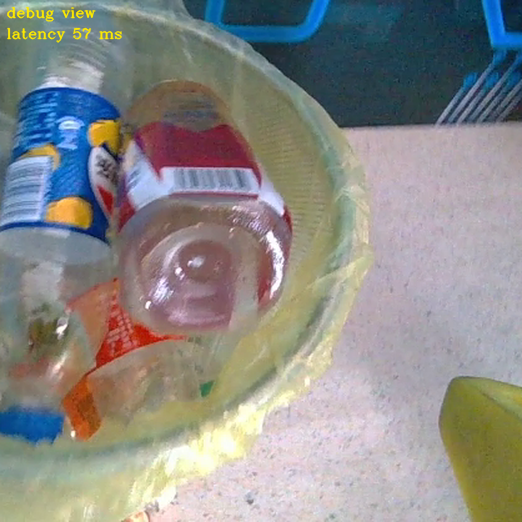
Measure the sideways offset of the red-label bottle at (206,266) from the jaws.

Right by 2 mm

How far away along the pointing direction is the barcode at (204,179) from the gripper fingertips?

98 mm

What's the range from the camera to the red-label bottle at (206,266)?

184 mm

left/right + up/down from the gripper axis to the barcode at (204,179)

Right by 1 mm and up by 6 mm

